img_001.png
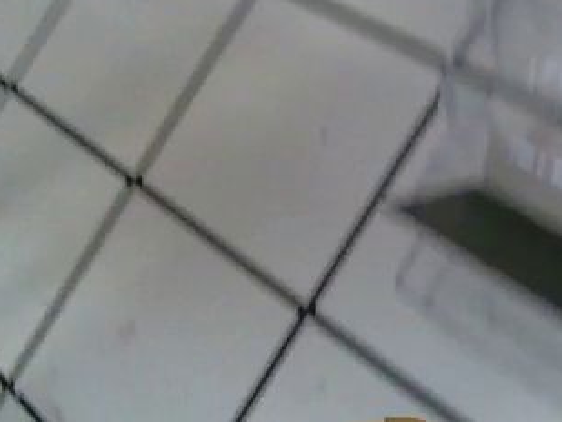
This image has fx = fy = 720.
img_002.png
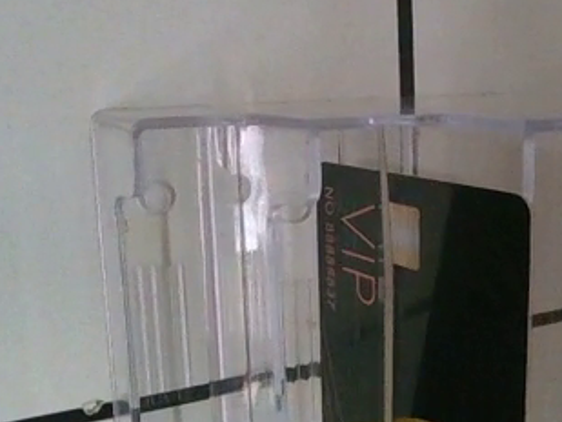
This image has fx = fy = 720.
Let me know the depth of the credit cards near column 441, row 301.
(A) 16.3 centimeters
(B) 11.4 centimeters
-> (B) 11.4 centimeters
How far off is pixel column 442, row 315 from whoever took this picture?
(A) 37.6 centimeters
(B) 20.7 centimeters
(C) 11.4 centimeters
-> (C) 11.4 centimeters
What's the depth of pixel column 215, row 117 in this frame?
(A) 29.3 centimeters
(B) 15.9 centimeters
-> (B) 15.9 centimeters
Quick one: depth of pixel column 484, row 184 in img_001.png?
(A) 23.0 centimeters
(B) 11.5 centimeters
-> (A) 23.0 centimeters
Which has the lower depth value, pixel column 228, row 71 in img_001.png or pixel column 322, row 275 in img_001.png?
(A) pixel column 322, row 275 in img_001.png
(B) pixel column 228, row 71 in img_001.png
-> (A) pixel column 322, row 275 in img_001.png
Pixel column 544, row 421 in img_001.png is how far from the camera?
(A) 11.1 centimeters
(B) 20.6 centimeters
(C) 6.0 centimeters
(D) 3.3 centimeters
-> (B) 20.6 centimeters
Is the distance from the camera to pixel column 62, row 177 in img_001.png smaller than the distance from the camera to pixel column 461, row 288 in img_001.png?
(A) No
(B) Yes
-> (A) No
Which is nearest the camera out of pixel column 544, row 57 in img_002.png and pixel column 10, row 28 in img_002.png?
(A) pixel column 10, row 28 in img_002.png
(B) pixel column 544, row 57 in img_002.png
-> (A) pixel column 10, row 28 in img_002.png
